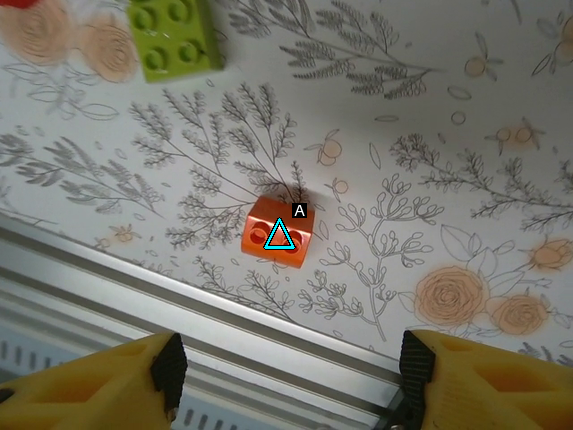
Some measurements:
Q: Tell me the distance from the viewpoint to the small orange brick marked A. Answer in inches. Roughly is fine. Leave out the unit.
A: 6
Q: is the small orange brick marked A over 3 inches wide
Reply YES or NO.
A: NO
